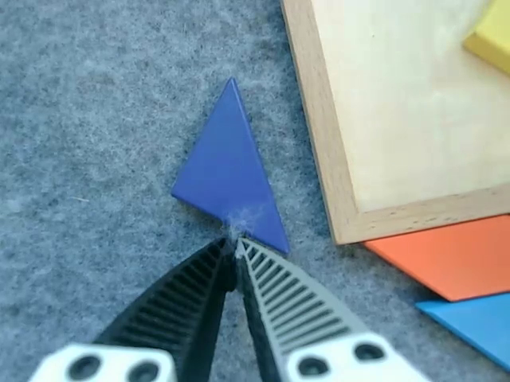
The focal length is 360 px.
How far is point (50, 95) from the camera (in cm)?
13.7
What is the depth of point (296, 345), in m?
0.08
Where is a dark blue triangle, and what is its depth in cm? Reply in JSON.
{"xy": [226, 180], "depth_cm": 12.2}
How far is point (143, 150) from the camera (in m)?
0.13
